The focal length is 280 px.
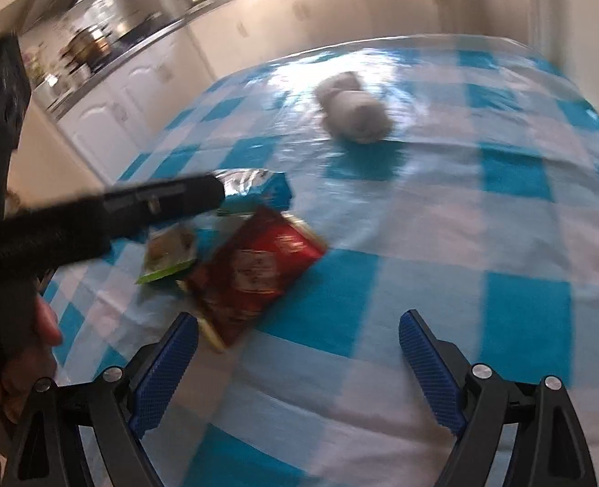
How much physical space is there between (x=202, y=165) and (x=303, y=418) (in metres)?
0.250

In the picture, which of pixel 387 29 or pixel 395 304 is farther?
pixel 387 29

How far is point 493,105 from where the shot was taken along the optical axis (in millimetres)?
194

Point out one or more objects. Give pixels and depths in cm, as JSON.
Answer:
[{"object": "red wrapper", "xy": [254, 270], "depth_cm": 14.3}]

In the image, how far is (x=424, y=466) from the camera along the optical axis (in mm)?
80

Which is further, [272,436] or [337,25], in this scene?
[337,25]

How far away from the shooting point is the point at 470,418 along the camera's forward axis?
0.173 ft

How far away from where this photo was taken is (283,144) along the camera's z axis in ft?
0.797

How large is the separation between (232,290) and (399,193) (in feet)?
0.383

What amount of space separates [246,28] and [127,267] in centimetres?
190.4

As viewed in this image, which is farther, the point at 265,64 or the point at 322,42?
the point at 322,42

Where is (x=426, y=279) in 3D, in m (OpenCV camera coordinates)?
(0.064, 0.018, 0.131)

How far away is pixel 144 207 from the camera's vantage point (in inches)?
3.84

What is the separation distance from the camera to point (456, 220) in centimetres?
14.4

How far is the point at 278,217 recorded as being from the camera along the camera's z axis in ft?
0.485

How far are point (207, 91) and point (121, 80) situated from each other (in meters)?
1.257

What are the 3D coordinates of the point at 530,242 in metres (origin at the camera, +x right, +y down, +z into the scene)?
(0.130, 0.000, 0.119)

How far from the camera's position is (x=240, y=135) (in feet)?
0.930
